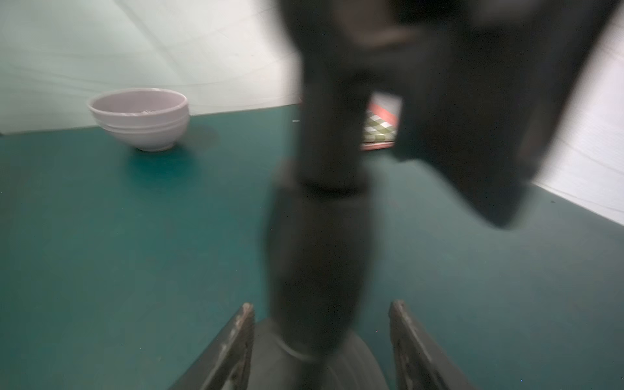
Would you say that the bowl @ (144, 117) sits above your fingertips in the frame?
yes
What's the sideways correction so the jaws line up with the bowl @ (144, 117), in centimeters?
left by 23.9 centimeters
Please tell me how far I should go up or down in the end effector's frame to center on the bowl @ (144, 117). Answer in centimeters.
up by 4.0 centimeters
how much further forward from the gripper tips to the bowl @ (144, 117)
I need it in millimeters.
245 millimeters
